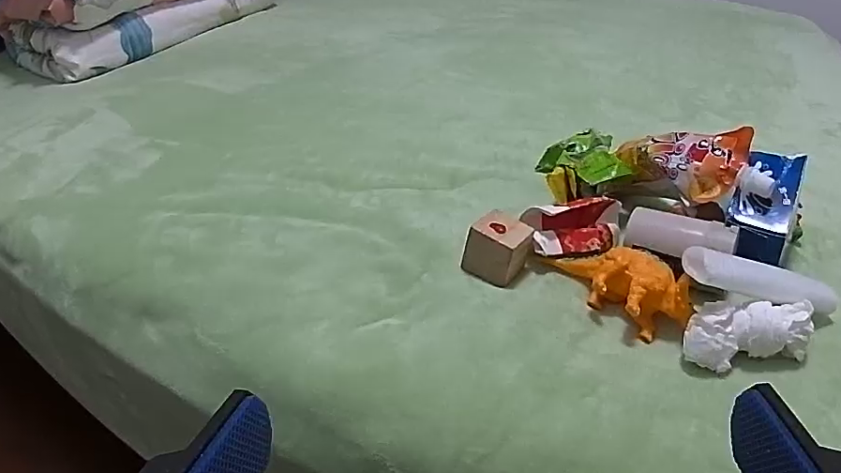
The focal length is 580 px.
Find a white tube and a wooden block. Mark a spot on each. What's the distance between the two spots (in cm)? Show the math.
White tube: pixel (758, 276), depth ≈ 33.5 cm
Wooden block: pixel (497, 249), depth ≈ 38.6 cm
Offset across the image ≈ 16.4 cm
Depth offset = 38.6 - 33.5 = 5.1 cm
Total distance = sqrt(offset across the image^2 + depth offset^2) = sqrt(16.4^2 + 5.1^2) = 17.2 cm
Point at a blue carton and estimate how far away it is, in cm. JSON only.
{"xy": [766, 210], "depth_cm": 39.1}
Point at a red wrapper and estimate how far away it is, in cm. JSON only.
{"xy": [578, 236], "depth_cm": 42.0}
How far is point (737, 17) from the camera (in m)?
1.39
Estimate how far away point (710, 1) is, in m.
1.56
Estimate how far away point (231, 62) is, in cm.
92.8
